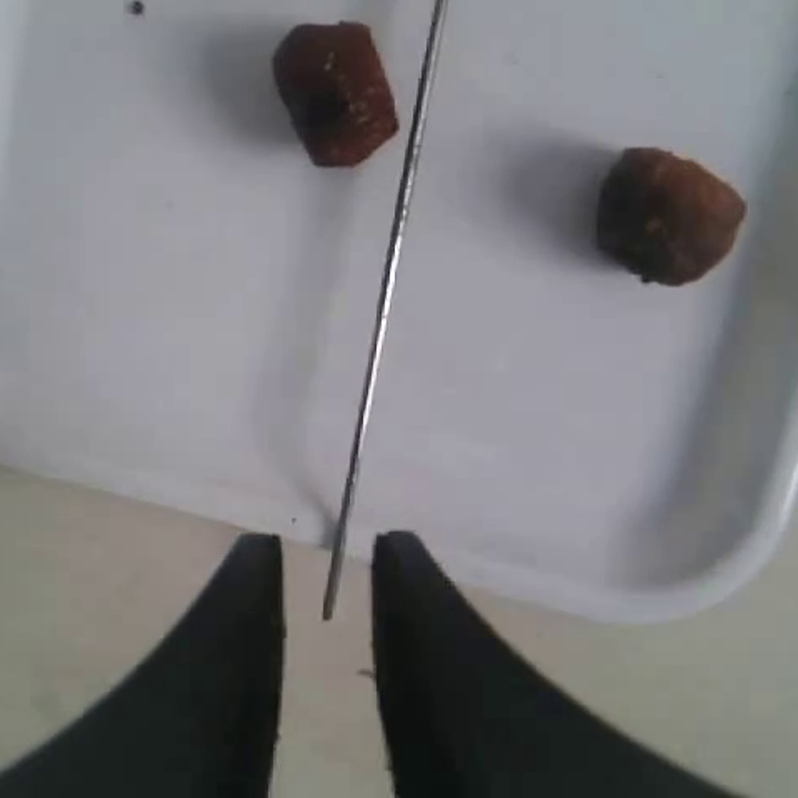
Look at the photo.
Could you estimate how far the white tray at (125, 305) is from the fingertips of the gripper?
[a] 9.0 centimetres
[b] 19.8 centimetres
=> a
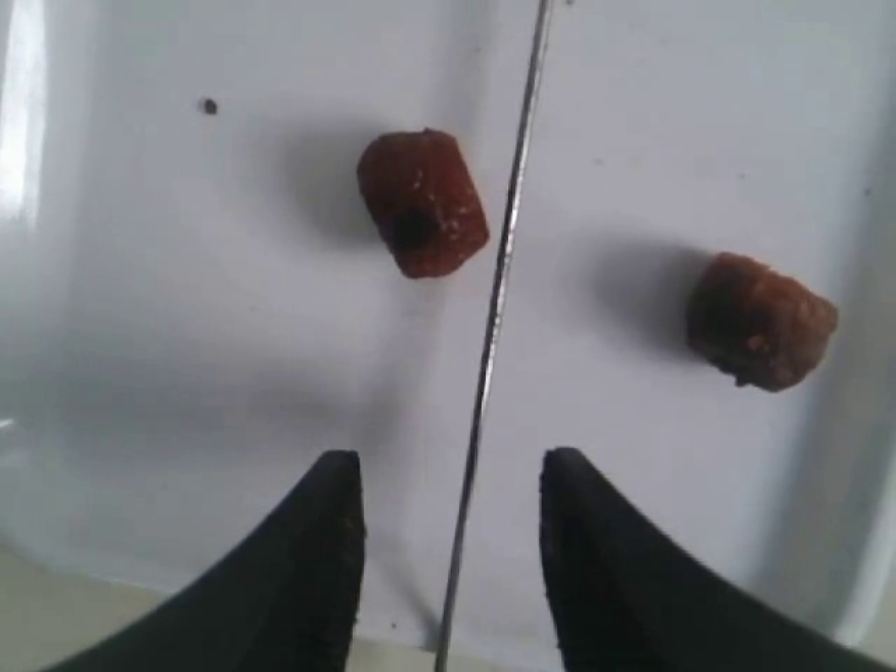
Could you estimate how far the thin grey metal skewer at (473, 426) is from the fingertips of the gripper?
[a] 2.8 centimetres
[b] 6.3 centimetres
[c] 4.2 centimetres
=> a
